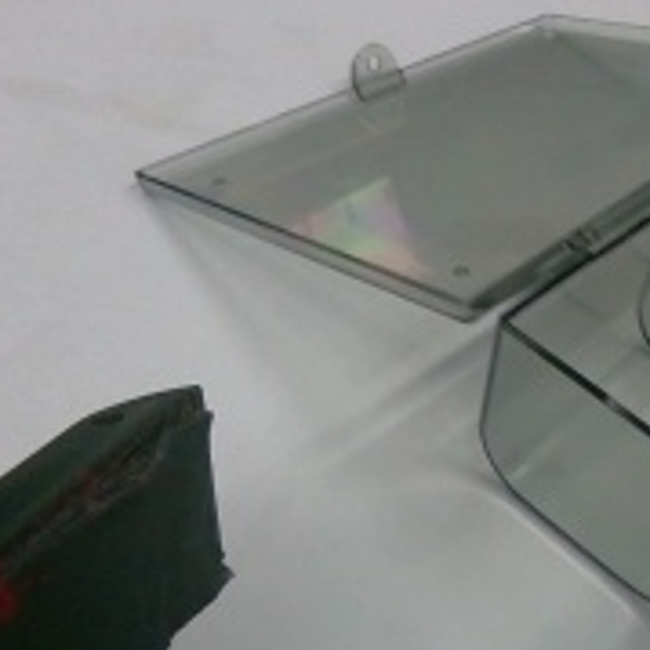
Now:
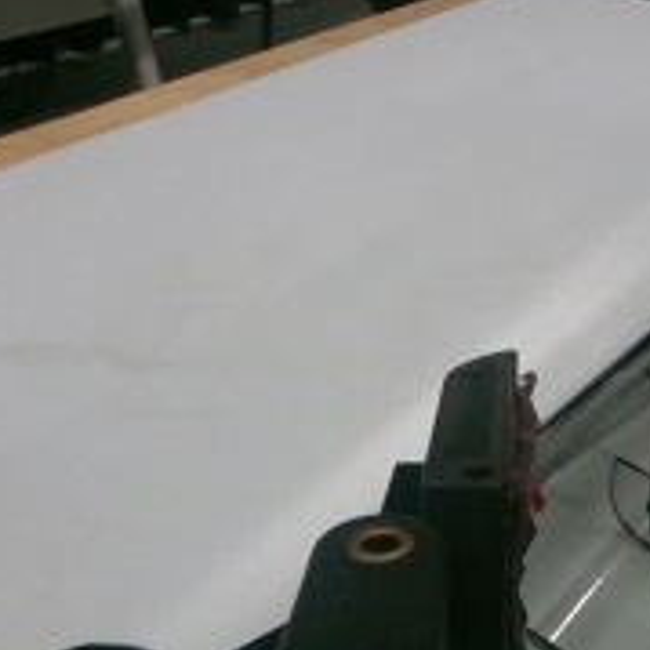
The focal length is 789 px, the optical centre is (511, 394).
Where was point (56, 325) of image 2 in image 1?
[63, 68]
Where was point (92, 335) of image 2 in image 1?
[103, 85]
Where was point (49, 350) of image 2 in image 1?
[56, 91]
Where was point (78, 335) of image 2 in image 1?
[87, 82]
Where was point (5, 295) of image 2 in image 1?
[6, 30]
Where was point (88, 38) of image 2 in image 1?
out of view
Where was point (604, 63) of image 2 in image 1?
out of view
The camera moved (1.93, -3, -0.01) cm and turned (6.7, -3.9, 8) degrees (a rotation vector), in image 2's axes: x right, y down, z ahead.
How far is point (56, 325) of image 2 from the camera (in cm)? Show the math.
Same point in image 1: (63, 68)
Lens distortion: small
With the camera's turn undone = (63, 68) rotated by (-6.7, 3.9, -8) degrees = (114, 237)
Parallax in y = 237 − 325 = -88 px
Pixels from centre = 237 − 394 = -157 px
Depth = (focal length × move down − pixels from centre × move ahead) / parallax = (789 × (-3) − (-157) × (-0.01)) / (-88) = (-2367 − 1.57) / (-88) = -2368.57 / (-88) = 26.9 cm
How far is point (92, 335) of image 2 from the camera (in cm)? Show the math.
Same point in image 1: (103, 85)
Lens distortion: small
With the camera's turn undone = (103, 85) rotated by (-6.7, 3.9, -8) degrees = (151, 246)
Parallax in y = 246 − 335 = -89 px
Pixels from centre = 246 − 394 = -148 px
Depth = (focal length × move down − pixels from centre × move ahead) / parallax = (789 × (-3) − (-148) × (-0.01)) / (-89) = (-2367 − 1.48) / (-89) = -2368.48 / (-89) = 26.6 cm
